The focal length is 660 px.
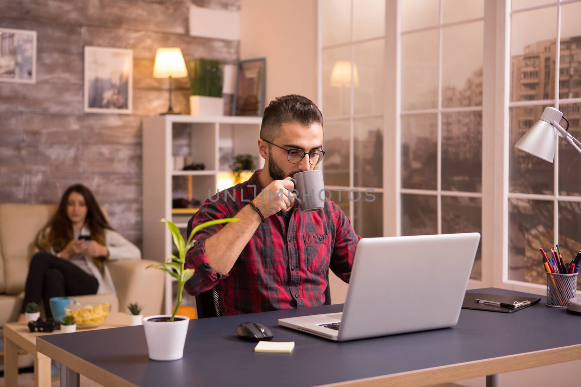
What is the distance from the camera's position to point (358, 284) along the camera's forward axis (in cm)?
136

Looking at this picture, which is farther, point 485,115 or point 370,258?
point 485,115

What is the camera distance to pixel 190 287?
1797mm

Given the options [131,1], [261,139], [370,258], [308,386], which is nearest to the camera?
[308,386]

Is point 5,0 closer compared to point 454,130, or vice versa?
point 454,130

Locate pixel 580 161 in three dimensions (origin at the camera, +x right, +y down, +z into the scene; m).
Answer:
(1.29, -0.14, 2.93)

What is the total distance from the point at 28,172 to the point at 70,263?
81 cm

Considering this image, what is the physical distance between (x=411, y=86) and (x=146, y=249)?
89.2 inches

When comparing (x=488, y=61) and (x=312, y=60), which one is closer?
(x=488, y=61)

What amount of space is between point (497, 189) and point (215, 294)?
1864mm

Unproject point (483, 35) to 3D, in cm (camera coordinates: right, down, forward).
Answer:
(99, -81, 337)

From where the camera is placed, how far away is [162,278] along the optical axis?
4.10 metres

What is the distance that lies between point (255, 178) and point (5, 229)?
2557mm

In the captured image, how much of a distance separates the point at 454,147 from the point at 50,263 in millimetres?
2436

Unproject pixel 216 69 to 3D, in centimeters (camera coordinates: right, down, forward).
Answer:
(-56, -93, 495)

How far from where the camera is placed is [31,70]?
14.4 ft

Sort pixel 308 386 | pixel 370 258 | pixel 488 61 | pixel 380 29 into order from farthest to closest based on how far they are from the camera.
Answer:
1. pixel 380 29
2. pixel 488 61
3. pixel 370 258
4. pixel 308 386

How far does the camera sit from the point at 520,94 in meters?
3.20

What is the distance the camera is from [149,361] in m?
1.24

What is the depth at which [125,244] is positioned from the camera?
4250 millimetres

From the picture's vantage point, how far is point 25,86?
4371 mm

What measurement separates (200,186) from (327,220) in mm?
2889

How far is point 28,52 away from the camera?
171 inches
